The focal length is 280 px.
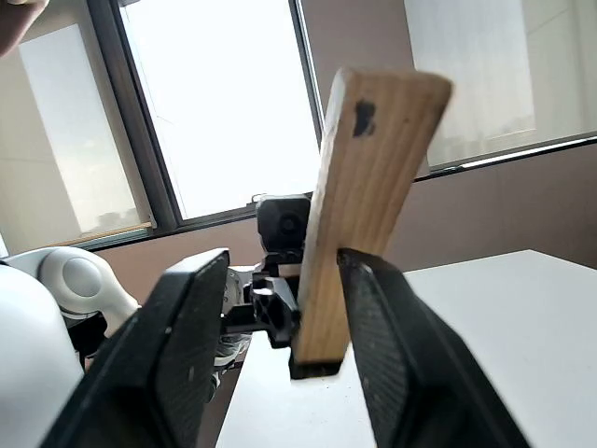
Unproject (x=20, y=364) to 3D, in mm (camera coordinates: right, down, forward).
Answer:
(-186, 84, 189)

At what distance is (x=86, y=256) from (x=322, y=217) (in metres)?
0.295

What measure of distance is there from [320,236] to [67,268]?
11.23 inches

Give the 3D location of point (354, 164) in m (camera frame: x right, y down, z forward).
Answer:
(0.020, -0.025, 0.094)

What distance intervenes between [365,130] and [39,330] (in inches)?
10.42

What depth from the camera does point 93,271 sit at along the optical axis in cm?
29.3

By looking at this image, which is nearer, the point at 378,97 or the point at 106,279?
the point at 378,97

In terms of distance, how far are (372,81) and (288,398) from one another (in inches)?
18.42

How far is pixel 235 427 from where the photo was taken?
1.352 ft

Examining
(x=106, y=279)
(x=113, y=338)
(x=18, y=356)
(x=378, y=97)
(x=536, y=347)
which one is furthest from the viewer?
(x=536, y=347)

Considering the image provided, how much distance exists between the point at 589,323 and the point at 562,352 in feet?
0.318

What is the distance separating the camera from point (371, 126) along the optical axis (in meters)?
0.089

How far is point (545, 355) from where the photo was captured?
0.396 meters

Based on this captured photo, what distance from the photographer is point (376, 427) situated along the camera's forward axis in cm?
7.1

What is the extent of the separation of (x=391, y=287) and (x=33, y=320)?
261 millimetres

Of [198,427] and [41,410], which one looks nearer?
[198,427]

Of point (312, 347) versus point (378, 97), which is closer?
point (378, 97)

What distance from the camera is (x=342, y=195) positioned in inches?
3.90

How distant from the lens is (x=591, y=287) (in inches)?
20.59

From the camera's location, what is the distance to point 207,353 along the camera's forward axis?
8.1 centimetres

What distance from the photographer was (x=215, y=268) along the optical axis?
0.087 metres

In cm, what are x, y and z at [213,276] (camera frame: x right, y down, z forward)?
(-2.4, 1.1, 8.5)

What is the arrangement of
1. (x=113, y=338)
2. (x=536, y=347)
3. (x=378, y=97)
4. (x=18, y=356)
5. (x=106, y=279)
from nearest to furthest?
(x=113, y=338)
(x=378, y=97)
(x=18, y=356)
(x=106, y=279)
(x=536, y=347)
